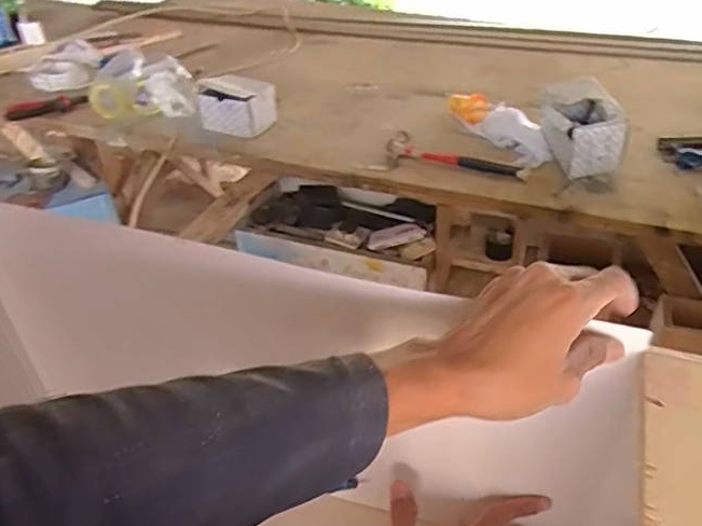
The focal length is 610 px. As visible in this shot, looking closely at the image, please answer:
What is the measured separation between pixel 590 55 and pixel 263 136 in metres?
1.058

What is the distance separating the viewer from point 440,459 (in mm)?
525

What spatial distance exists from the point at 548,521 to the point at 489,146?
0.944 metres

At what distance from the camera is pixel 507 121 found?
1.389 metres

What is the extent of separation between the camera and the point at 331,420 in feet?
1.021

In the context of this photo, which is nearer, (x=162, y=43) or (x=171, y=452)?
(x=171, y=452)

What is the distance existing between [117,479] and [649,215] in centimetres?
110.4

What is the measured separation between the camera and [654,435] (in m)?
0.325

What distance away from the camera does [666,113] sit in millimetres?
1430

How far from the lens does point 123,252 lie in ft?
1.666

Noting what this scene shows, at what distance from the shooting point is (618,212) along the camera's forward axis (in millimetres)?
1144

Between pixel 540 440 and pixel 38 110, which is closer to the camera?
pixel 540 440

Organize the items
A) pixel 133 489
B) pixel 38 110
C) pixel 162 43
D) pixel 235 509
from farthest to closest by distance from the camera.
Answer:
pixel 162 43, pixel 38 110, pixel 235 509, pixel 133 489

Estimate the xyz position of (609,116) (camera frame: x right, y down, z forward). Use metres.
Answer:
(0.517, -0.291, 1.191)

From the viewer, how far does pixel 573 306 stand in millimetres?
336

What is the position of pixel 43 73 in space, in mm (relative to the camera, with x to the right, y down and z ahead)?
(-764, -470, 1715)

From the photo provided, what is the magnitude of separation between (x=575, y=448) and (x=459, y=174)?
0.887 metres

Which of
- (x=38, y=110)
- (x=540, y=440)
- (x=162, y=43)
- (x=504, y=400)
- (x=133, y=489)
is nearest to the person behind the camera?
(x=133, y=489)

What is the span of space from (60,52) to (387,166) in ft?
3.201

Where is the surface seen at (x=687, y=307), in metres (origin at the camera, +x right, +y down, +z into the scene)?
(0.714, 0.093, 1.212)

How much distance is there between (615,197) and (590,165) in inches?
3.95

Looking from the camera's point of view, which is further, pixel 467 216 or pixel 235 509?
pixel 467 216

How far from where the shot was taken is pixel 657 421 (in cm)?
33.3
